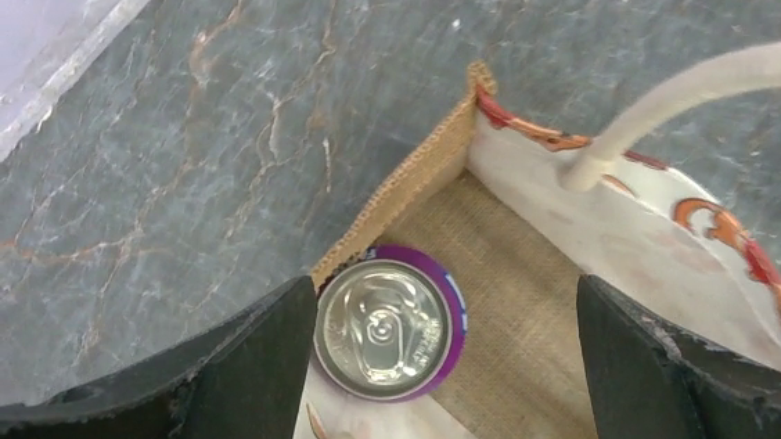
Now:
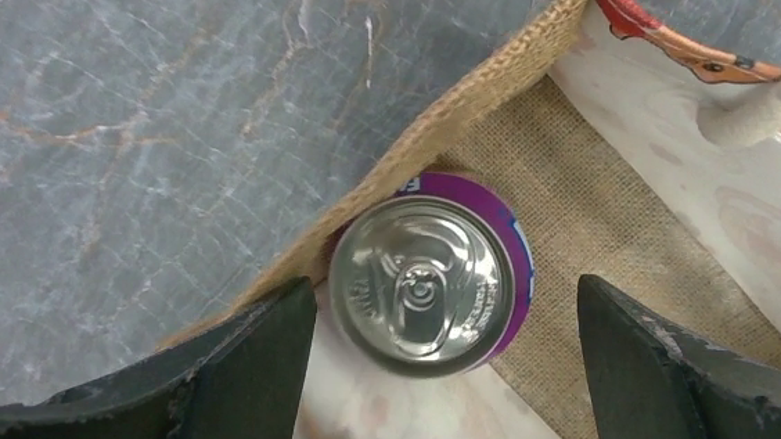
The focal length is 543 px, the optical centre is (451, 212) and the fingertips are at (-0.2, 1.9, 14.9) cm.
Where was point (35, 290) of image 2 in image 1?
[36, 395]
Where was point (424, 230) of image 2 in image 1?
[381, 285]
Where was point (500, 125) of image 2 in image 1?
[437, 212]
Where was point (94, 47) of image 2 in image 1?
[97, 179]
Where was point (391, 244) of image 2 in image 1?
[357, 297]
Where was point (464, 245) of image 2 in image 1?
[412, 294]
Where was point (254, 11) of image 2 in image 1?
[232, 140]
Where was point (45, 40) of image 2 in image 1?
[54, 177]
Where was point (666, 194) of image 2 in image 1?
[570, 251]
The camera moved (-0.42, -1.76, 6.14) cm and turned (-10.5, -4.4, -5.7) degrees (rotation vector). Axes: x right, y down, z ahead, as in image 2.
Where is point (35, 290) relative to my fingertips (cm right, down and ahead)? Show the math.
Match in image 1: (36, 395)
Lens distortion: small
Without the rotation = (36, 395) rotated by (10.5, 4.4, 5.7) degrees = (102, 247)
Parallax in x = 102 − 35 = 67 px
Pixels from centre = 102 − 451 = -349 px
Depth = (focal length × move right − pixels from centre × move ahead) / parallax = (543 × (-0.42) − (-349) × 6.14) / 67 = (-228.06 − (-2142.86)) / 67 = 1914.8 / 67 = 28.6 cm
Right of the camera ≈ -22.3 cm
Down from the camera ≈ 4.2 cm
Offset = (right, down, depth) − fingertips = (-22.3, 4.2, 28.6) − (-0.2, 1.9, 14.9) = (-22.1, 2.3, 13.7) cm
Would closing now pinch that exact spot? no
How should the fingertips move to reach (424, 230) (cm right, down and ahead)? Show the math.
Match in image 1: (381, 285)
Lens distortion: small
Without the rotation = (381, 285) rotated by (10.5, 4.4, 5.7) degrees = (422, 180)
Parallax in y = 180 − 230 = -50 px
Pixels from centre = 180 − 212 = -32 px
Depth = (focal length × move down − pixels from centre × move ahead) / parallax = (543 × (-1.76) − (-32) × 6.14) / (-50) = (-955.68 − (-196.48)) / (-50) = -759.2 / (-50) = 15.2 cm
Right of the camera = (x − centre x) × depth / focal length = (424 − 451) × 15.2 / 543 = -0.8 cm
Down from the camera = (y − centre y) × depth / focal length = (230 − 212) × 15.2 / 543 = 0.5 cm
Offset = (right, down, depth) − fingertips = (-0.8, 0.5, 15.2) − (-0.2, 1.9, 14.9) = (-0.6, -1.4, 0.3) cm
Would closing now pinch that exact spot? maybe
